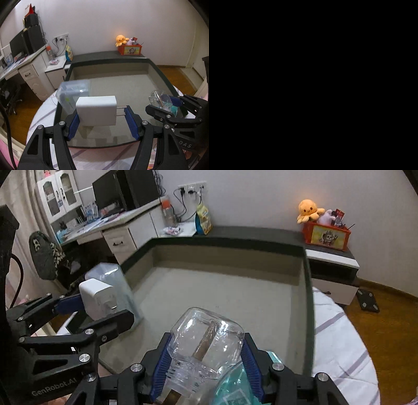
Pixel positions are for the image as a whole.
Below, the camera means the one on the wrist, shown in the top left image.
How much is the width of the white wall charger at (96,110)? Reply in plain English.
About 0.048 m across.
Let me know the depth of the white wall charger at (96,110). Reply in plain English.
I'd estimate 0.093 m.
